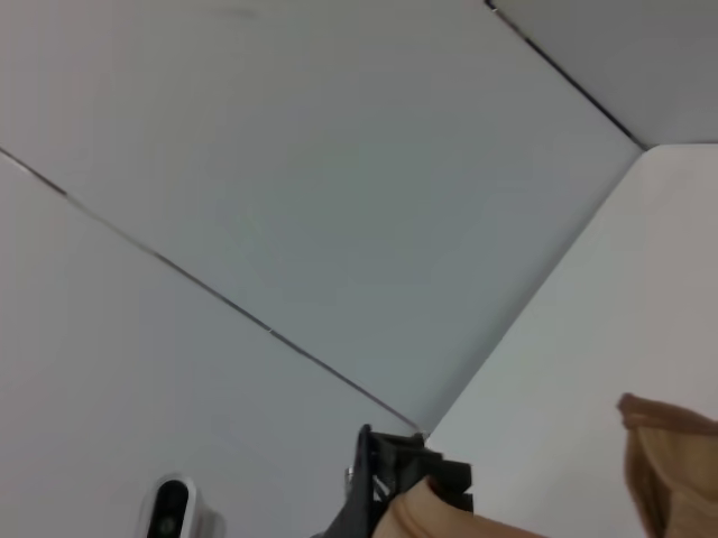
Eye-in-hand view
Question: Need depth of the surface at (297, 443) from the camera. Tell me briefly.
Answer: About 74.5 cm.

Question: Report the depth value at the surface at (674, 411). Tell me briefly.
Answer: Around 21.3 cm.

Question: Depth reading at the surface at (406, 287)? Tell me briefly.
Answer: The camera is 74.0 cm from the surface at (406, 287).

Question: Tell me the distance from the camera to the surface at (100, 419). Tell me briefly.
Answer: 68.8 cm.

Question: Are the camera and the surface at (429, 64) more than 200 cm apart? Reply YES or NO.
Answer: NO

